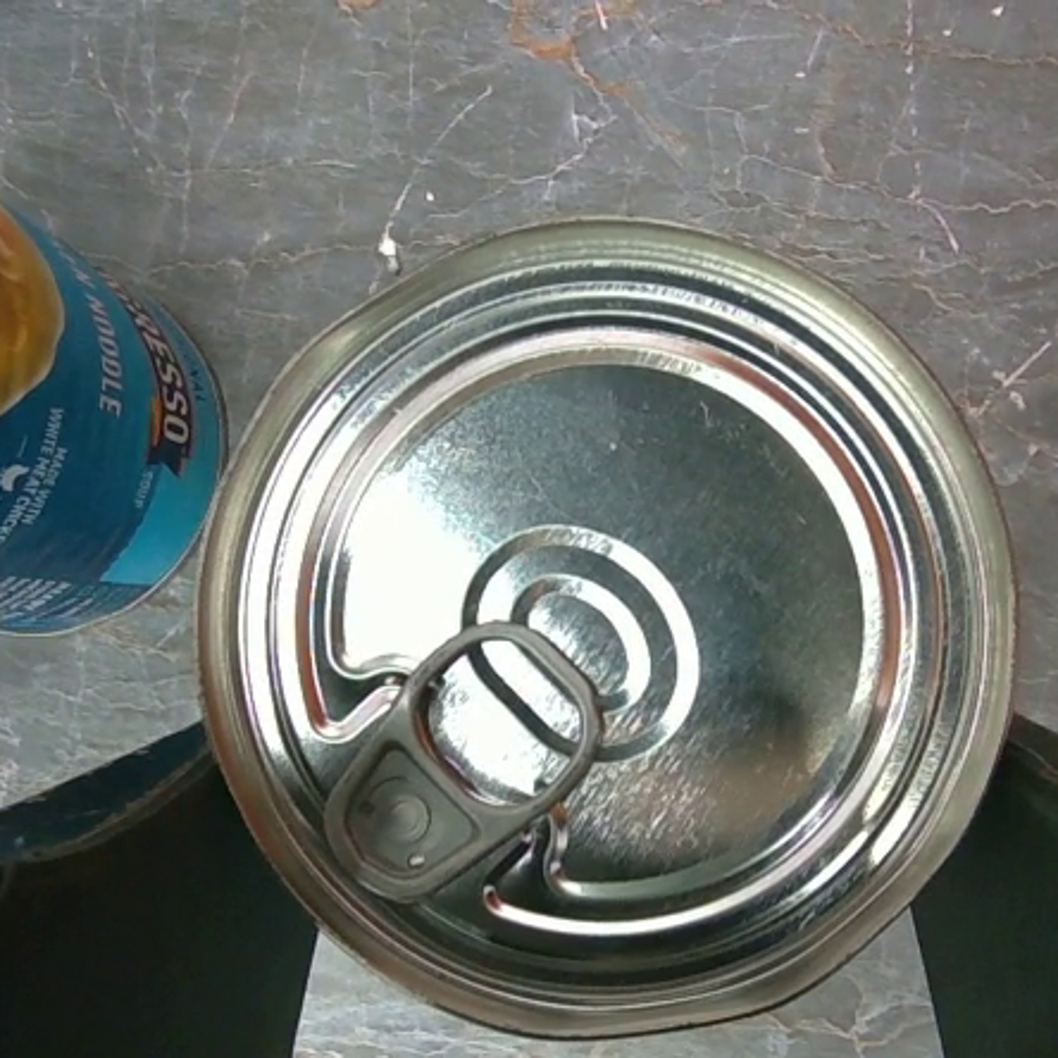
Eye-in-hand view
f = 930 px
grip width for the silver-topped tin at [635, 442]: 83mm
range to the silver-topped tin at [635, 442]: 97mm
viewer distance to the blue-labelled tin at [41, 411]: 148mm
